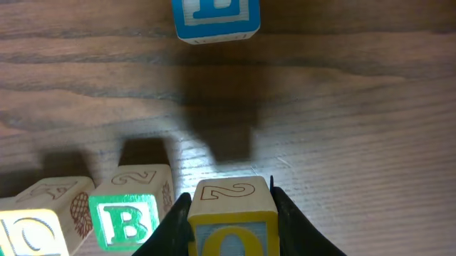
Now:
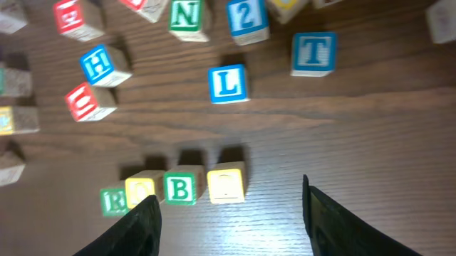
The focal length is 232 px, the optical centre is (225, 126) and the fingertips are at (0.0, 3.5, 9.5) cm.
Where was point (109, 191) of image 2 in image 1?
out of view
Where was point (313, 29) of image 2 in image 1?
out of view
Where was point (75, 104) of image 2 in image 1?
out of view
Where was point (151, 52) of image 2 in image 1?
out of view
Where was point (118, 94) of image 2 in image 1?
out of view
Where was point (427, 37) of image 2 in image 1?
out of view
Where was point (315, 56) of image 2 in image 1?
out of view
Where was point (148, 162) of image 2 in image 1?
[49, 162]
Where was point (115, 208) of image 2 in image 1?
out of view
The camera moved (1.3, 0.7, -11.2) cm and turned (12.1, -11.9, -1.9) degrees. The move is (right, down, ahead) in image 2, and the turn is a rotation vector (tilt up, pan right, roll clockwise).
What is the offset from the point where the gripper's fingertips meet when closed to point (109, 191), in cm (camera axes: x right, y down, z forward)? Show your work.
In image 1: out of view, so can't triangulate
Depth by eye ≈ 22.8 cm
Right of the camera = (x - centre x) * depth / focal length = (109 - 225) * 22.8 / 232 = -11.4 cm
Down from the camera = (y - centre y) * depth / focal length = (191 - 126) * 22.8 / 232 = 6.4 cm
From the fingertips = (right, down, depth) - fingertips = (-11.4, 6.4, 22.8) - (0.0, 3.5, 9.5) = (-11.4, 2.9, 13.3) cm
Would the fingertips close on that exact spot? no
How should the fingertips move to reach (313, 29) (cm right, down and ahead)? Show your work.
In image 1: out of view, so can't triangulate
Depth by eye ≈ 20.8 cm
Right of the camera = (x - centre x) * depth / focal length = (313 - 225) * 20.8 / 232 = 7.9 cm
Down from the camera = (y - centre y) * depth / focal length = (29 - 126) * 20.8 / 232 = -8.7 cm
From the fingertips = (right, down, depth) - fingertips = (7.9, -8.7, 20.8) - (0.0, 3.5, 9.5) = (7.9, -12.2, 11.3) cm
Would the fingertips close on that exact spot? no
